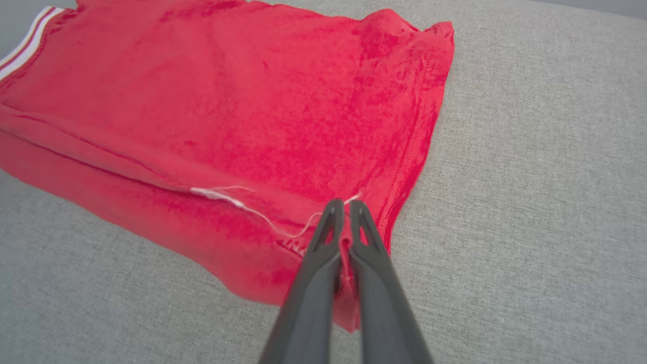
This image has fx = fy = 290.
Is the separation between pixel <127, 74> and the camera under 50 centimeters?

Yep.

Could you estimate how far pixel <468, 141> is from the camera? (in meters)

The camera is 0.194 meters from pixel <468, 141>.

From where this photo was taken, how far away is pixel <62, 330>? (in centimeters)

Estimated at 18.1 centimeters.

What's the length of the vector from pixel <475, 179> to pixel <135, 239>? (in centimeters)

22.6 centimeters

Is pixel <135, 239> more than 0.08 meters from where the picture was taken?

Yep.

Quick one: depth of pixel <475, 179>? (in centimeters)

18.2 centimeters from the camera.

